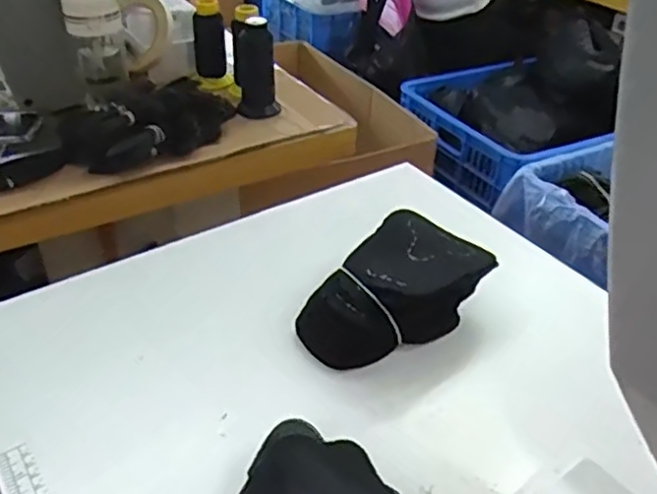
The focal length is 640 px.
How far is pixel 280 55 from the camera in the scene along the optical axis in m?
1.53

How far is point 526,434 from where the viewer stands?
494 millimetres

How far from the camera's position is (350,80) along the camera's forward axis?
4.756 ft

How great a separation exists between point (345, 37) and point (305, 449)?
1545 mm

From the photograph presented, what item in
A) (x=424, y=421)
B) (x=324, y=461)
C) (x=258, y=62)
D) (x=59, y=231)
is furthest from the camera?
(x=258, y=62)

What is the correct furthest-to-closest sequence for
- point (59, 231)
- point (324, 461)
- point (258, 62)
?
point (258, 62) > point (59, 231) > point (324, 461)

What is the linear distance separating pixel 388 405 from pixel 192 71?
0.60 metres

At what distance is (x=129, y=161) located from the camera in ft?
2.37

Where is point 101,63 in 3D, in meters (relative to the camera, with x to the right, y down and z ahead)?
(-0.279, -0.226, 0.777)

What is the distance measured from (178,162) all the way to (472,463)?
0.47 m

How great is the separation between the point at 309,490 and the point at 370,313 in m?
0.15

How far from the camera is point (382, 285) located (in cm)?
51.1

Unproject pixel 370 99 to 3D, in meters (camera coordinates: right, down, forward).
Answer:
(0.094, -0.333, 1.445)

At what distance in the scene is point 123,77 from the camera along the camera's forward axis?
31.58 inches

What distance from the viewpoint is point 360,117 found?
146.1 cm

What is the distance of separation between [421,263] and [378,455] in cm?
16.5

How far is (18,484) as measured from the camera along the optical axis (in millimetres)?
438

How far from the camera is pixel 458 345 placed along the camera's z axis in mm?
563

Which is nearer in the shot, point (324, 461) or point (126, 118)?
point (324, 461)

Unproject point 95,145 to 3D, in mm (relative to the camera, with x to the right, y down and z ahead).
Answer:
(-267, -117, 729)

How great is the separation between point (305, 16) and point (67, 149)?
1.26 metres

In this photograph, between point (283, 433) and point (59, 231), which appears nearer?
point (283, 433)

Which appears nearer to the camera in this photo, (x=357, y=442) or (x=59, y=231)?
(x=357, y=442)
